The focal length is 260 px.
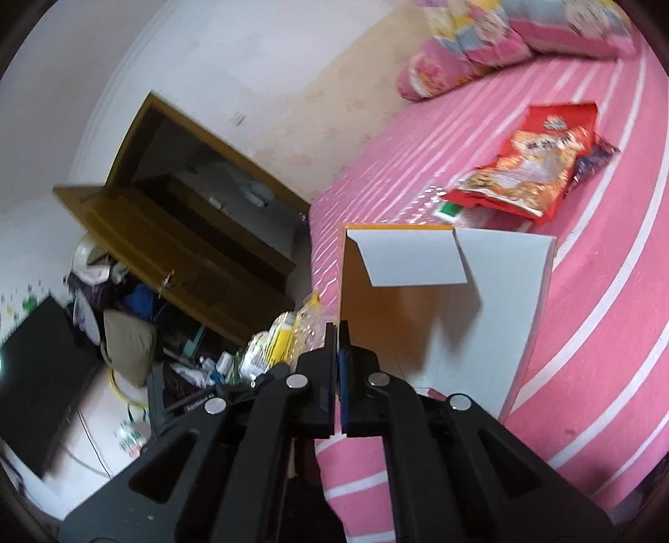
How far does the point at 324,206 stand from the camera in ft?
3.792

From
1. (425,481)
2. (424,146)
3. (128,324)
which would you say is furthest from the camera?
(128,324)

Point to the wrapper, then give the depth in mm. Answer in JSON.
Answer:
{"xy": [284, 337], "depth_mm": 262}

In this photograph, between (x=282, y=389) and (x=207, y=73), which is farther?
(x=207, y=73)

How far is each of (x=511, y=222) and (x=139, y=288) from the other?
1588 mm

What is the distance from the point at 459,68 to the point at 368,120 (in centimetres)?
102.7

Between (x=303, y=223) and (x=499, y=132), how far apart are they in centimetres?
386.7

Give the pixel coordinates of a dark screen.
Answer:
(42, 375)

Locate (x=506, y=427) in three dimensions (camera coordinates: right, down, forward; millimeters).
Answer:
(125, 117, 131)

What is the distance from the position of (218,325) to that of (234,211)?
7.400 feet

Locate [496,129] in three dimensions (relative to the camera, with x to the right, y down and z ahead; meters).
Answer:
(0.294, -0.253, 0.352)

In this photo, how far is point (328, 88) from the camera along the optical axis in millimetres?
1396

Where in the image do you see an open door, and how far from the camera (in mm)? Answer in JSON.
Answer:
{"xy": [176, 234], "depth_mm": 1694}

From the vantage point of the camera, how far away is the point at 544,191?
0.545ft

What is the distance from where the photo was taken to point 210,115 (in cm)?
138.5

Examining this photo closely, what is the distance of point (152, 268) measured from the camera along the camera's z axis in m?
1.144

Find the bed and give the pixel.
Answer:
(607, 293)

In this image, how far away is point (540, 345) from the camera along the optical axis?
5.64 inches

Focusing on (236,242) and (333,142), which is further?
(236,242)

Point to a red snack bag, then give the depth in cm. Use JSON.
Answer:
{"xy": [531, 167], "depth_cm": 21.1}

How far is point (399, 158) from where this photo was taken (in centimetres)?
69.5

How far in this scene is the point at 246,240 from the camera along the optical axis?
2938 millimetres
